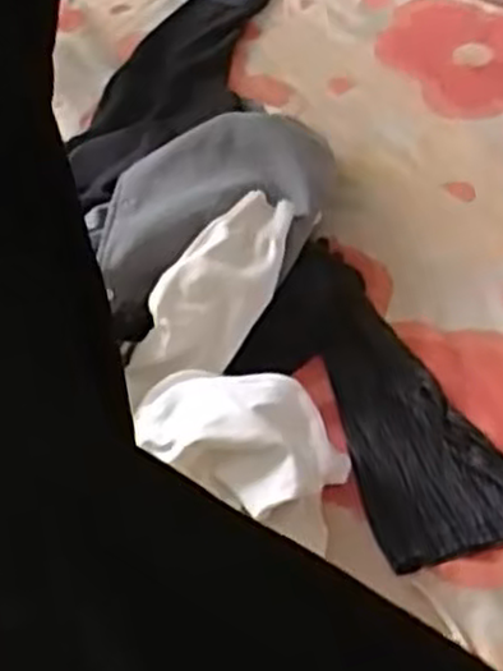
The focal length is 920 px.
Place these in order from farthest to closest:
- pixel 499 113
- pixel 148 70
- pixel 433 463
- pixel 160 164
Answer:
pixel 148 70
pixel 499 113
pixel 160 164
pixel 433 463

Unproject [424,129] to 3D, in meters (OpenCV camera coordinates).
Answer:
(0.266, -0.316, 1.376)

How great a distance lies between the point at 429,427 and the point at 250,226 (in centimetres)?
31.2

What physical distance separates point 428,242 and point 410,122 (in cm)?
26.3

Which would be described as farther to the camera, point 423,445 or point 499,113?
point 499,113

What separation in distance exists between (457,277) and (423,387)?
193 millimetres

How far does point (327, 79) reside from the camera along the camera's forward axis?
1453 millimetres

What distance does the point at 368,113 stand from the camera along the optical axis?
4.630 feet

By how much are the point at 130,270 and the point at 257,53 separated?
61.3 centimetres

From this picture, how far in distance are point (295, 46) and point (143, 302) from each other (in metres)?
0.673

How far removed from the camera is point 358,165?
4.349 ft

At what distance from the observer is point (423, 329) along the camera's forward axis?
112.9cm

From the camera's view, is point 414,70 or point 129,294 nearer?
point 129,294

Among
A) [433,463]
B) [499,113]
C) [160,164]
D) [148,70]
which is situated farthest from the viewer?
[148,70]

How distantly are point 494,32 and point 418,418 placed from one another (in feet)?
2.594

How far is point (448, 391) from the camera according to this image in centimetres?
106.7

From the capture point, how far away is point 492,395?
1.058 m

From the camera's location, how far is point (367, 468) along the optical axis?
1009mm

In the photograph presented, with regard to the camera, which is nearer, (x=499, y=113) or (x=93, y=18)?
(x=499, y=113)

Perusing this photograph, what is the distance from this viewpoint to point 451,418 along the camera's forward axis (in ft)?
3.415

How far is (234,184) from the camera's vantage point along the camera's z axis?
3.695ft

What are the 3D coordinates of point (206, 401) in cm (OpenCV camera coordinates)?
(-4.5, 6.6, 93.8)

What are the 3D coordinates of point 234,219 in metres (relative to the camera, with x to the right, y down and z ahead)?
(-0.020, -0.139, 1.085)
